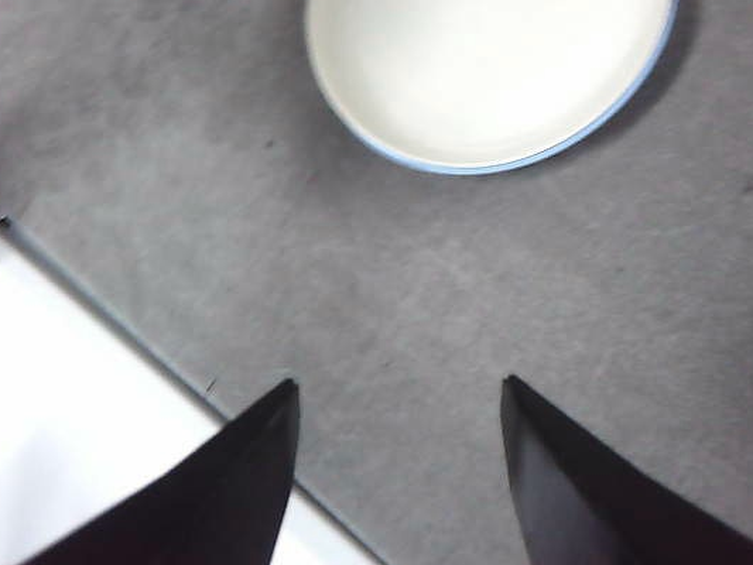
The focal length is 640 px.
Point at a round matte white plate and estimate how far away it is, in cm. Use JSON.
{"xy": [478, 37], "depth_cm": 37.1}
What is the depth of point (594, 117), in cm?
31.9
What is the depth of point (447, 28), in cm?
38.0
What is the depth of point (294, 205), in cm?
39.6
